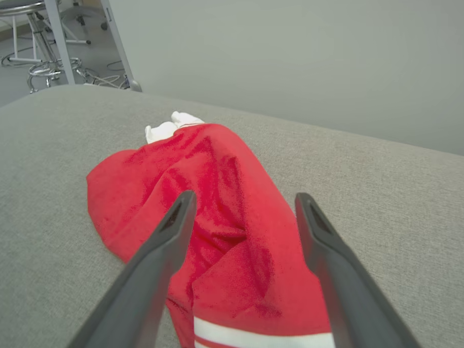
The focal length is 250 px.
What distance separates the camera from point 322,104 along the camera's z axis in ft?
1.919

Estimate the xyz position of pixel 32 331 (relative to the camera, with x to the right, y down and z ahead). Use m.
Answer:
(-0.163, 0.129, 0.196)

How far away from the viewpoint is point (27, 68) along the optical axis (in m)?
1.712

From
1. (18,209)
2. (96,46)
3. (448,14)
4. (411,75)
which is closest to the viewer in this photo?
(18,209)

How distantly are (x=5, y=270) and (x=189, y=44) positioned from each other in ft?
2.027

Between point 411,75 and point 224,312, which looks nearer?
point 224,312

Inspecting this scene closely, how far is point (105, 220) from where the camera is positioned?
24.0 cm

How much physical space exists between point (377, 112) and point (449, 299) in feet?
1.442

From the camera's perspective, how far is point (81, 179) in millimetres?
311

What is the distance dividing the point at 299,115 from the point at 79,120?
483 mm

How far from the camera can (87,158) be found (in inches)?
13.49

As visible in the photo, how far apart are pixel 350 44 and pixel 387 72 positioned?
0.091 meters

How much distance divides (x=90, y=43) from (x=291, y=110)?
224.8 centimetres

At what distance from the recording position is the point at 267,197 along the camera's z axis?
0.636 feet

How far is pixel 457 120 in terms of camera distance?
1.539 ft

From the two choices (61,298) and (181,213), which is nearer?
(181,213)

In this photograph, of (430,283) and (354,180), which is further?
(354,180)

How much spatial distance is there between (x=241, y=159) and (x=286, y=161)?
0.117 m

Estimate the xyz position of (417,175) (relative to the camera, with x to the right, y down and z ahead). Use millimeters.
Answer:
(235, 1, 305)

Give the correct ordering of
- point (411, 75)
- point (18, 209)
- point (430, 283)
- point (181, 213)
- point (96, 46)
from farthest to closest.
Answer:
point (96, 46) → point (411, 75) → point (18, 209) → point (430, 283) → point (181, 213)

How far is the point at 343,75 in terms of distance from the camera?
0.520 m

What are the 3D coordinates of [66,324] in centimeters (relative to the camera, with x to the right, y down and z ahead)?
(-13.5, 12.3, 19.8)

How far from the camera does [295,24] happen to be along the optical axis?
1.653 ft
